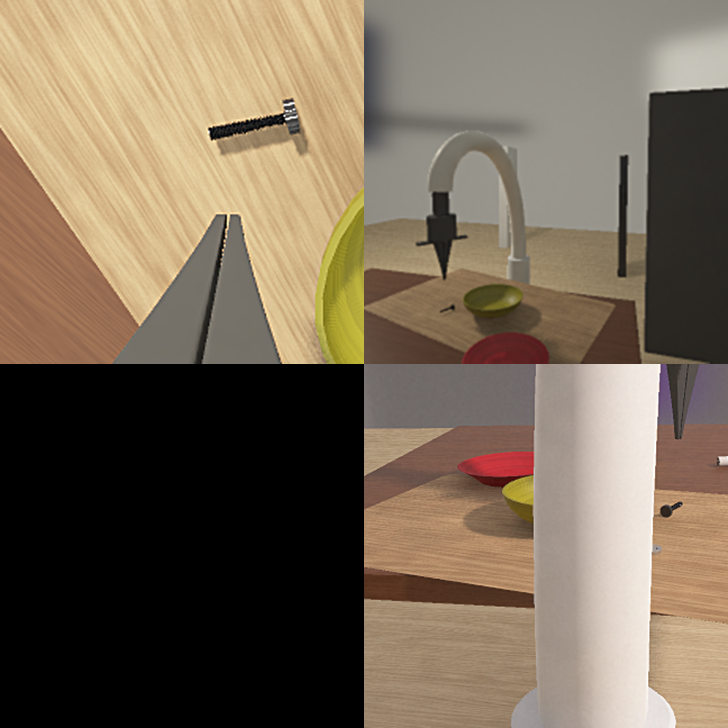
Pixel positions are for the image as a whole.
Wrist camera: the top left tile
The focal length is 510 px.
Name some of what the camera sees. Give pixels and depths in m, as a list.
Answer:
- bolt (259, 123): 0.201 m

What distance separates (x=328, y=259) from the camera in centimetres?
18.7

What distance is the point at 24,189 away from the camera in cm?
23.8

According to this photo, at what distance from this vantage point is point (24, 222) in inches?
9.65

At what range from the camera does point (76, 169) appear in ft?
0.755

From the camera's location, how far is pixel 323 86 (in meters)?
0.200
